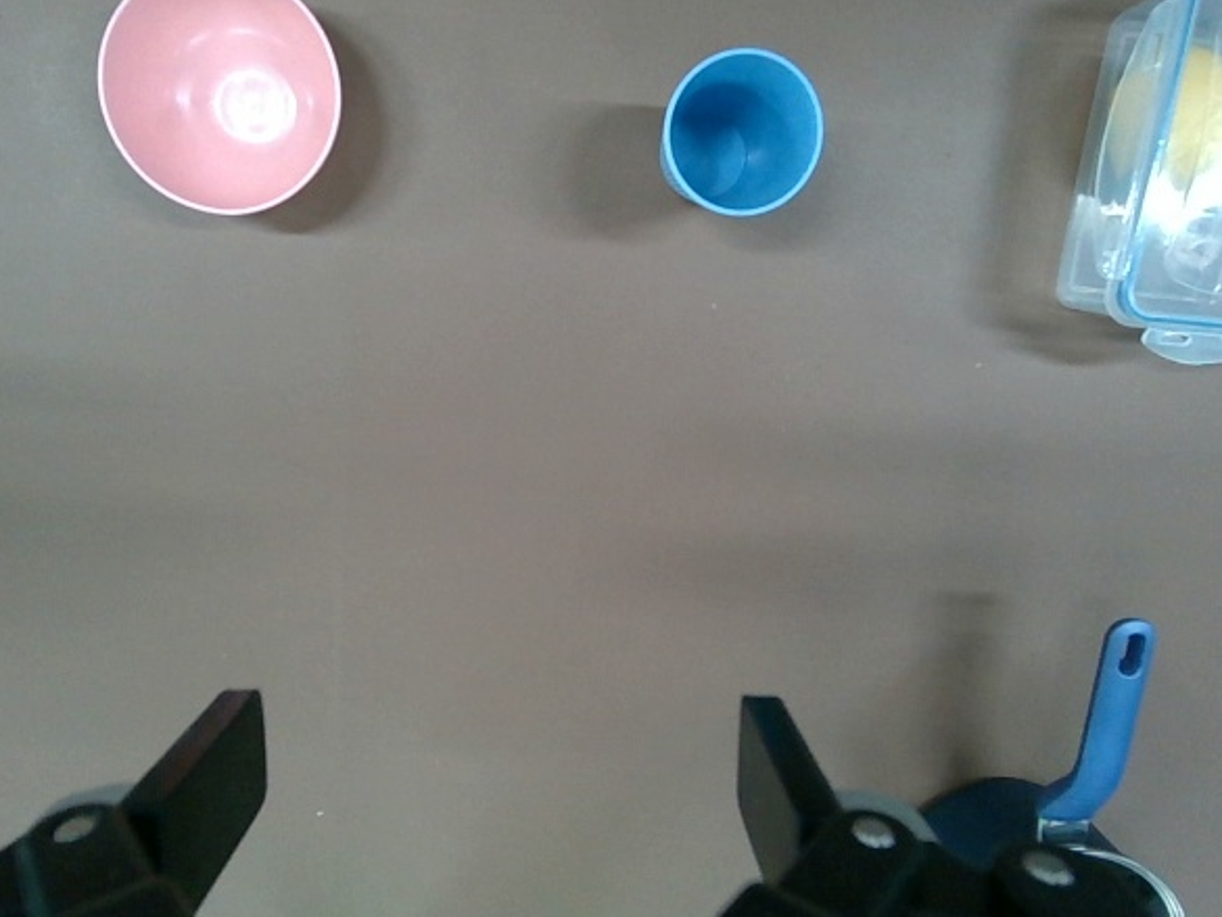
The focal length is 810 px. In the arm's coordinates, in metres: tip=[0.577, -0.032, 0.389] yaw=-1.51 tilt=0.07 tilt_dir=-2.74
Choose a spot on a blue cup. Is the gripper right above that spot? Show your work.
Blue cup: at (740, 143)
Spot straight below the gripper: (528, 405)
Gap right in the image ≈ 0.136 m
Gap up in the image ≈ 0.167 m
Image right, in the arm's axes = (cos(yaw), sin(yaw)) = (cos(-1.51), sin(-1.51)) = (0.061, -0.998)
Image up, in the arm's axes = (-sin(yaw), cos(yaw)) = (0.998, 0.061)
Move = gap right × image right + gap up × image up = 0.136 × (0.061, -0.998) + 0.167 × (0.998, 0.061) = (0.175, -0.126) m
Goal = tip + move = (0.577, -0.032) + (0.175, -0.126) = (0.752, -0.158) m
Distance to move = √(0.175² + (-0.126)²) = 0.216 m
Lined up (within 0.02 m)? 0.216 ≥ 0.02, so no
